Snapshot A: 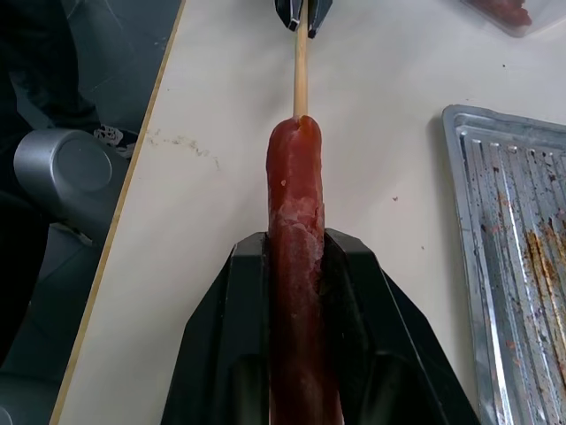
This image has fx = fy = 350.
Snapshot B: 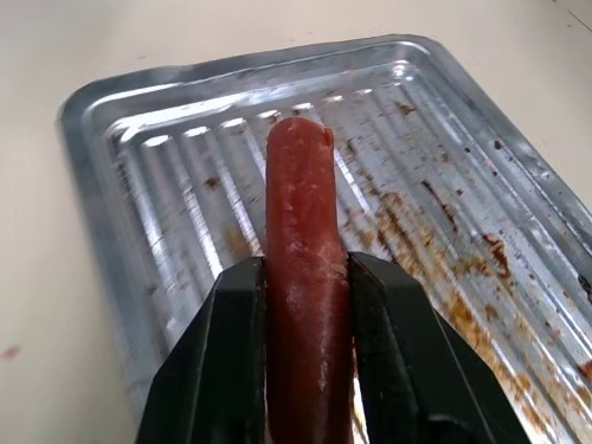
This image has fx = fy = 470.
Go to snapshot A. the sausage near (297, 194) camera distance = 9.0 cm
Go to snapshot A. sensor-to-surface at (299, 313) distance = 7.7 cm
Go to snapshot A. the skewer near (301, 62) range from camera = 13.5 cm
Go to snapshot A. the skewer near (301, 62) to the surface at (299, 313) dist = 9.9 cm
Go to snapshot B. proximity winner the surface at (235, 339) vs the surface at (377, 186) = the surface at (235, 339)
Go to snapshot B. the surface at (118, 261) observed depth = 13.1 cm
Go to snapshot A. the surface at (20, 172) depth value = 32.8 cm
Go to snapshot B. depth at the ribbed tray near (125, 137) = 15.4 cm
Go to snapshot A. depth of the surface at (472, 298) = 18.0 cm
